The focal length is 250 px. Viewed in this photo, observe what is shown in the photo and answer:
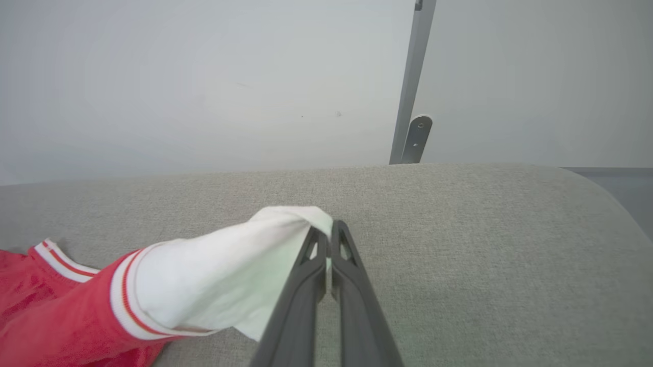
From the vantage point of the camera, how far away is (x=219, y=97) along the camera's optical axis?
0.412 meters

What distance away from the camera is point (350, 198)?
0.832 feet

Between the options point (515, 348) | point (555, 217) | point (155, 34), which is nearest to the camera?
point (515, 348)

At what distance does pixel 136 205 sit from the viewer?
290mm

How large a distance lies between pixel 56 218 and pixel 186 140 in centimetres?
24.2

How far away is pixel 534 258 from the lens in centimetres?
19.4

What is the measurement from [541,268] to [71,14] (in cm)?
61.2

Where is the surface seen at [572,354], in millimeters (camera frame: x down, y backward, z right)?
(100, -153, 160)

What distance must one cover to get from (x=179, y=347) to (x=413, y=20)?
430mm

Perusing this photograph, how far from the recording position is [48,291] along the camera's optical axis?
0.208 metres

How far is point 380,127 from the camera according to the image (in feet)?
1.473

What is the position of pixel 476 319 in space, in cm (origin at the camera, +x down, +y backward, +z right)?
(8.2, -17.1, 10.4)

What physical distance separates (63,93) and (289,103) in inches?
15.52

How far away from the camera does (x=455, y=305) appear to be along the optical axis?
0.583 ft

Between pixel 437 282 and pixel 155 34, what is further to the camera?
pixel 155 34

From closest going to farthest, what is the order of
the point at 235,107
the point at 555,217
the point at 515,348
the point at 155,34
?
the point at 515,348, the point at 555,217, the point at 155,34, the point at 235,107

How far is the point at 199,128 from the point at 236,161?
0.094 meters

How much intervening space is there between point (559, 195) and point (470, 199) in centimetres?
8.6

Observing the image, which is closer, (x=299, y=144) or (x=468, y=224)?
(x=468, y=224)

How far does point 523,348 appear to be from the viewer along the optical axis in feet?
0.518

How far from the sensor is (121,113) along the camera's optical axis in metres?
0.439

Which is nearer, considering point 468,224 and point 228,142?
point 468,224

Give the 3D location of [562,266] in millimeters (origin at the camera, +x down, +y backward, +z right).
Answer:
(51, -188, 183)
